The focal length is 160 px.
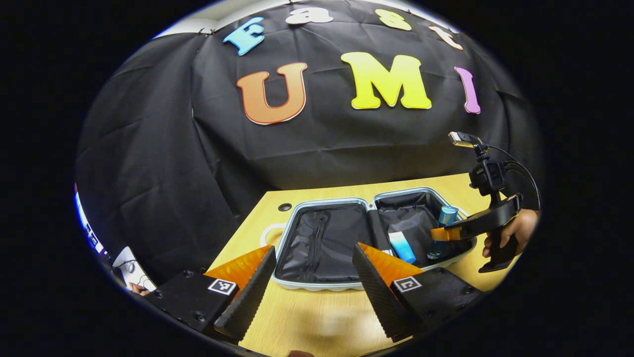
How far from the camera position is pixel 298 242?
0.319 meters

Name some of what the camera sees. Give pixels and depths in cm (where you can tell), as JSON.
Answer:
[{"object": "open suitcase", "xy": [317, 285], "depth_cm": 21.3}, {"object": "bench", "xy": [317, 317]}]

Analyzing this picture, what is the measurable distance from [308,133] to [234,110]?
346 mm

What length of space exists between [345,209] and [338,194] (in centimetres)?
18.1

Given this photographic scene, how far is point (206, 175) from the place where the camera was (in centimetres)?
58.3

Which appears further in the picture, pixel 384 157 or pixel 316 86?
pixel 384 157

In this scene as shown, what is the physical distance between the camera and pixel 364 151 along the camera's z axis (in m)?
0.572

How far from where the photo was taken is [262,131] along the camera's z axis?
0.575 metres

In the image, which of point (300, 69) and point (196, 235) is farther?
point (196, 235)

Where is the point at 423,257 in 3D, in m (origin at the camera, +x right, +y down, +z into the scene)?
(0.239, 0.194, 0.249)

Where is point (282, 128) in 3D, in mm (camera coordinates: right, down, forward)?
(-129, -225, 565)

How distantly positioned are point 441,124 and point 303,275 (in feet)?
2.477

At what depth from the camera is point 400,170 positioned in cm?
59.6

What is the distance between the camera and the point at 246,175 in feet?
2.229

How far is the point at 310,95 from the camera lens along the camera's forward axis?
1.648ft

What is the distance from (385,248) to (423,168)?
0.516 metres

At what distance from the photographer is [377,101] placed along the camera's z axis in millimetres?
473
